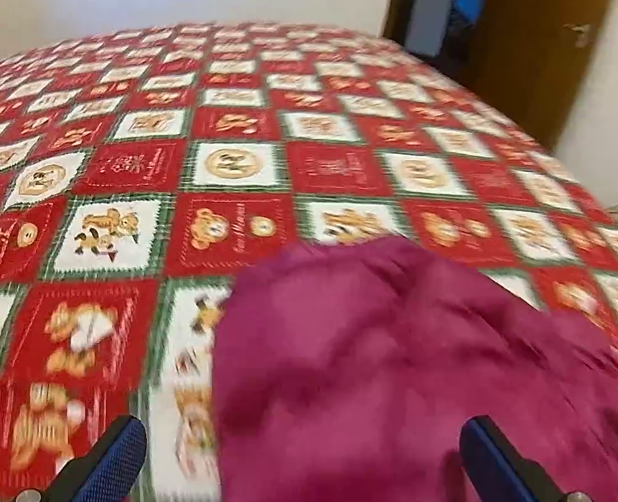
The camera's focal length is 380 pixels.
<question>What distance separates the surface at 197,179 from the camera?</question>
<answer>328 millimetres.</answer>
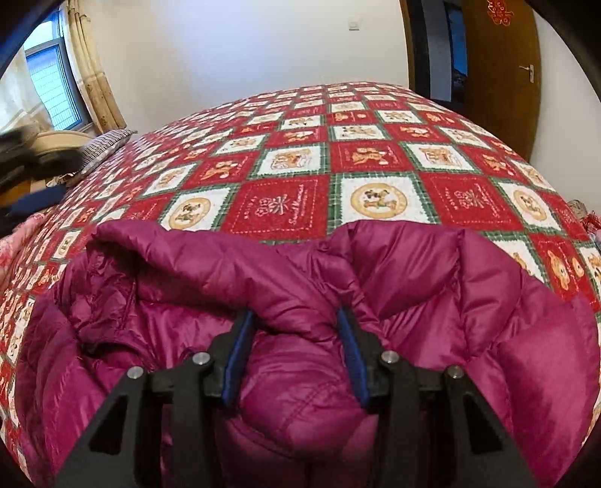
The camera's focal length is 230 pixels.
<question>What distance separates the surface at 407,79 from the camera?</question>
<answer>1339 millimetres.</answer>
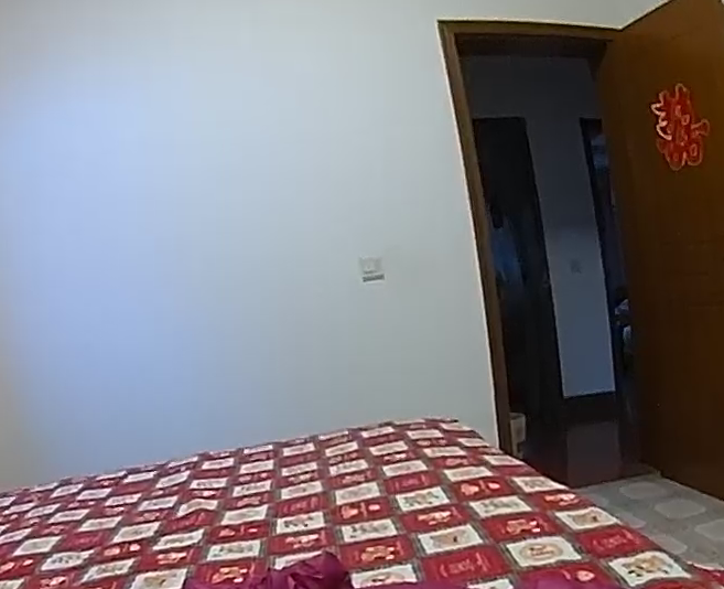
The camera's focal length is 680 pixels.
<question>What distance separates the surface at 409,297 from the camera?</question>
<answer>2646 millimetres.</answer>
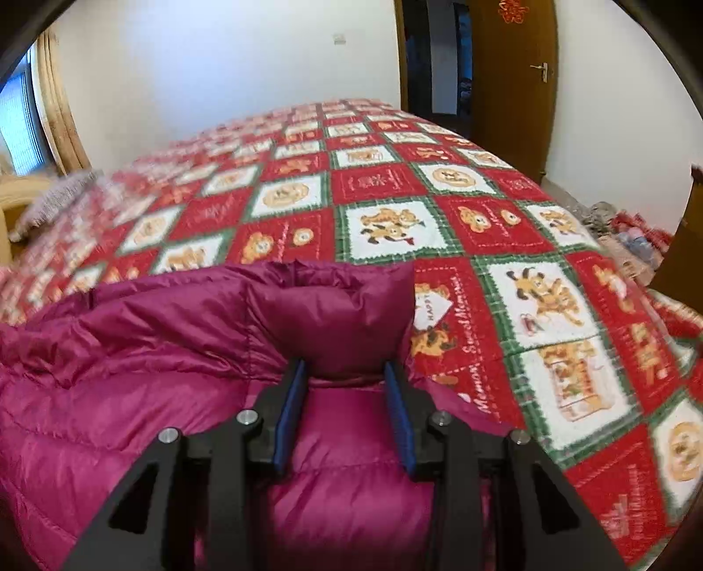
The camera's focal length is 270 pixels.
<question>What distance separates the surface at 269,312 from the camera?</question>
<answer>114 millimetres.</answer>
